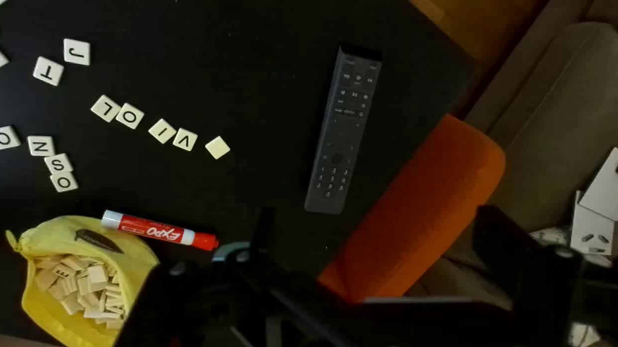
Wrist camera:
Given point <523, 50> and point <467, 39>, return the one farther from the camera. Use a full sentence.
Between point <523, 50> and point <467, 39>, the more distant from the lens is point <467, 39>.
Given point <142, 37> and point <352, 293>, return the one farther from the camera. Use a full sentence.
Between point <142, 37> and point <352, 293>, the more distant from the lens is point <352, 293>.
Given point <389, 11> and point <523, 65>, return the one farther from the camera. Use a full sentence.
Between point <389, 11> and point <523, 65>, the more distant from the lens is point <523, 65>.
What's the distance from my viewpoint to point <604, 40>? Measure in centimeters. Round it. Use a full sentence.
Point <604, 40> is at a depth of 98 centimeters.
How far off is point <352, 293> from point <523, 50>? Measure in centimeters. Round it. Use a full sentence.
A straight line from point <523, 50> to point <352, 293> would be 97 centimeters long.
